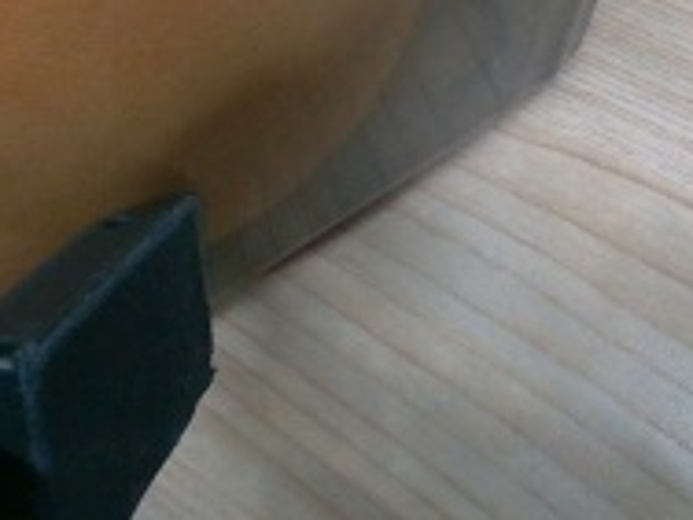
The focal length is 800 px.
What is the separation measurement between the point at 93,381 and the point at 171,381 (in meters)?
0.015

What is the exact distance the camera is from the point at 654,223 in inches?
5.48

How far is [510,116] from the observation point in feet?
0.504

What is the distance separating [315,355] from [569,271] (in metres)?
0.046

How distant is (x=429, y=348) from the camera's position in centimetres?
13.1

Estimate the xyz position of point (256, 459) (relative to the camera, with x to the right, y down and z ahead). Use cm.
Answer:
(-1.3, 3.0, 12.5)

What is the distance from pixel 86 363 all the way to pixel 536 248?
8.8 centimetres

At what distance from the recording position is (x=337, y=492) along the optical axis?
4.79 inches

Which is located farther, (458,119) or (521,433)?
(458,119)

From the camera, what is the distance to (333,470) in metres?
0.123

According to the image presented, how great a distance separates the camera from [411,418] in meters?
0.126

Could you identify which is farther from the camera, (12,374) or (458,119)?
(458,119)

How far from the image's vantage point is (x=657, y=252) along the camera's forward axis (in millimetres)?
136

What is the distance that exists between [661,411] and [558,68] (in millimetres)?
72

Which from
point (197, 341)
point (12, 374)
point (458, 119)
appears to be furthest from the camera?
point (458, 119)

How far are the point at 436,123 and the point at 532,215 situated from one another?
24mm

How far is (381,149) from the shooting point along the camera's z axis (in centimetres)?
13.6

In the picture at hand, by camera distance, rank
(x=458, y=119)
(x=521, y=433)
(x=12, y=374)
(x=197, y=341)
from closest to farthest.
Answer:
(x=12, y=374) → (x=197, y=341) → (x=521, y=433) → (x=458, y=119)

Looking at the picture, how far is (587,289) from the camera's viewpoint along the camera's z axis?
0.440ft

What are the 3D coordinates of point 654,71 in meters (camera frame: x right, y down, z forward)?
(0.064, -0.039, 0.157)

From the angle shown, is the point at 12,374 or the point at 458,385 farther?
the point at 458,385

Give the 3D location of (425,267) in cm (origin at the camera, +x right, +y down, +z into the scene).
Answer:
(1.4, 0.1, 13.9)
